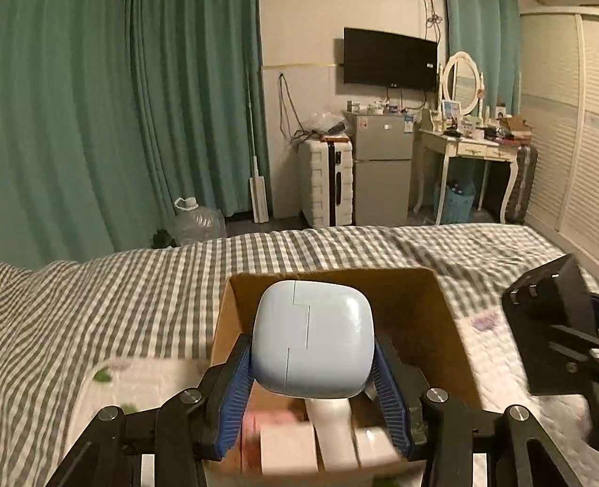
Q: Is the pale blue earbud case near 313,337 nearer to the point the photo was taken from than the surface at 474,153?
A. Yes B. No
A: A.
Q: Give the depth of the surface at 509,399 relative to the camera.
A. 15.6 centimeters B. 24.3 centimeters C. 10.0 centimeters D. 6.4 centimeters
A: B.
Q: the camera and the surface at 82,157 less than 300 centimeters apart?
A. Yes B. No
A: A.
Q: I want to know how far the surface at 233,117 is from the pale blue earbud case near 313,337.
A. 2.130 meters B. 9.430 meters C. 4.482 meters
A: A.
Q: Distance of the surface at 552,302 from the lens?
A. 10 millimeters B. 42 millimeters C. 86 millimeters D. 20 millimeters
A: C.
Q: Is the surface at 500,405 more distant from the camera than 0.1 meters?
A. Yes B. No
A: A.
